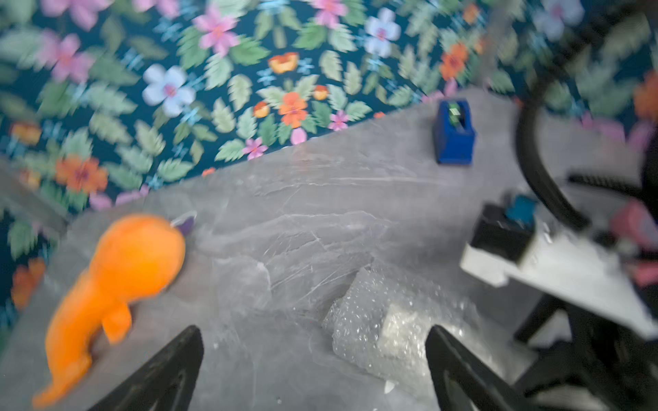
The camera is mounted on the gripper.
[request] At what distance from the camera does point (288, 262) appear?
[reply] about 14.3 inches
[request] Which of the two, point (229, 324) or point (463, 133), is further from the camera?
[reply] point (463, 133)
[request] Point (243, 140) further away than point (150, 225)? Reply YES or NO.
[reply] YES
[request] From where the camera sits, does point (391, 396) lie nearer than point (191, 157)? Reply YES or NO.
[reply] YES
